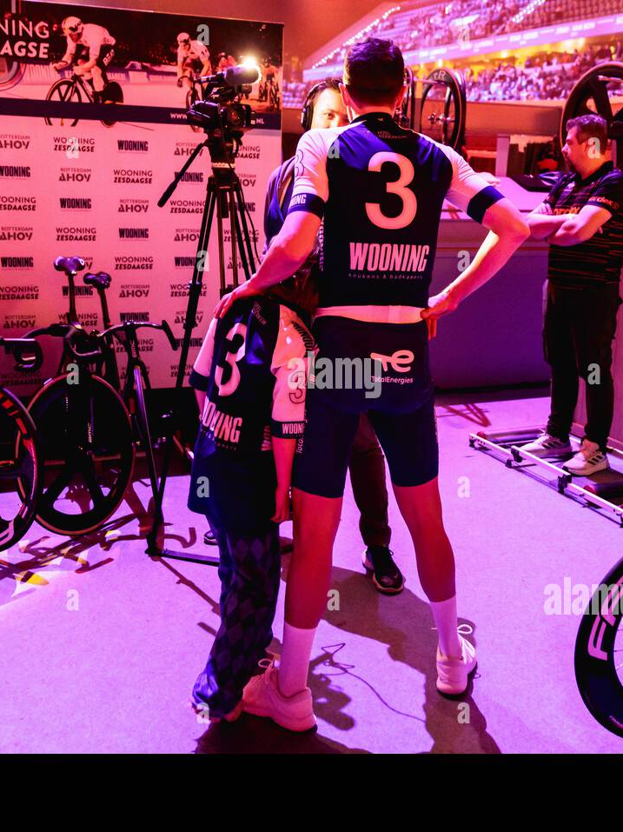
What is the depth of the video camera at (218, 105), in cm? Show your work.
Edge pixels: (237, 64), (238, 138)
Real size ≈ 28.6 cm
Size in pixels = √((238 − 237)² + (138 − 64)²) = 74 px
Focal length ≈ 840 px
Distance = focal length × real size / size in pixels = 840 × 28.6 / 74 = 324.6 cm
